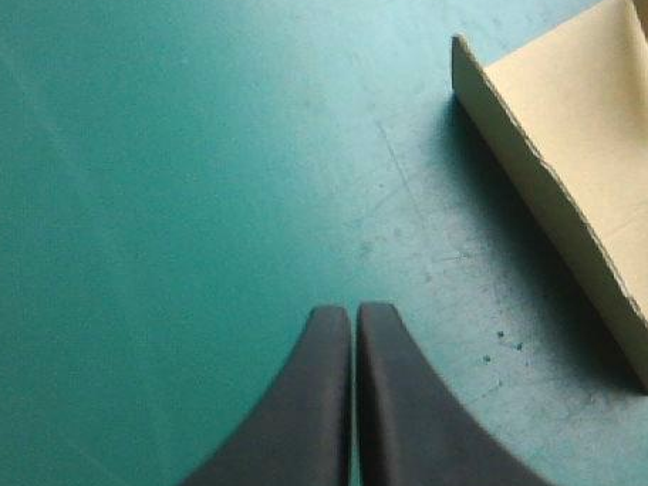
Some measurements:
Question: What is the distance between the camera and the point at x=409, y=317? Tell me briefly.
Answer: I'd say 344 mm.

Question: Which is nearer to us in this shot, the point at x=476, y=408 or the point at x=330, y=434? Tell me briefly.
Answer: I'd say the point at x=330, y=434.

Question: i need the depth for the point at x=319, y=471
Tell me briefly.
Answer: Roughly 73 mm from the viewpoint.

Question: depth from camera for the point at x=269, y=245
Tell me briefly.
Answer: I'd say 354 mm.

